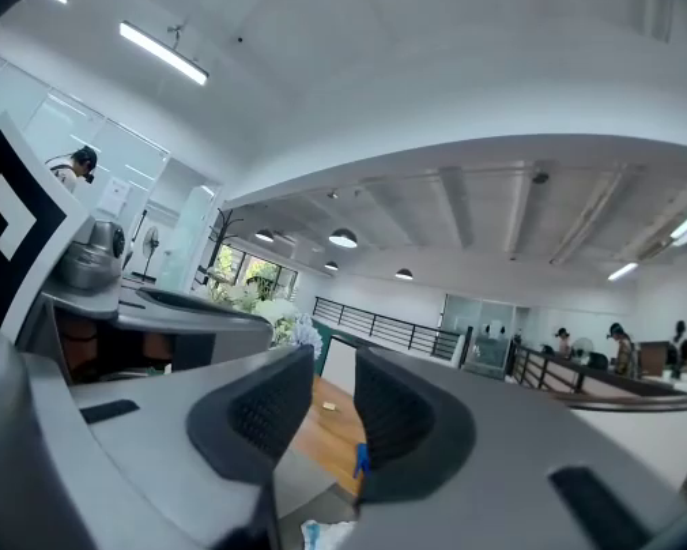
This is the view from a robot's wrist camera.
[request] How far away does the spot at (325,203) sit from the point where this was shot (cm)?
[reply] Maybe 507.6 cm.
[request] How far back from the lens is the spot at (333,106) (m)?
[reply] Around 1.758 m.
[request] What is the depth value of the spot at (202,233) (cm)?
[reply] Roughly 254.0 cm.
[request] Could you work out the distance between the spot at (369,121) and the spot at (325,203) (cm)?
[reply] Looks like 383.5 cm.
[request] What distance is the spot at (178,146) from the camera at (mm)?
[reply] The depth is 2021 mm.
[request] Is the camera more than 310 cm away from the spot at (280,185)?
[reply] No
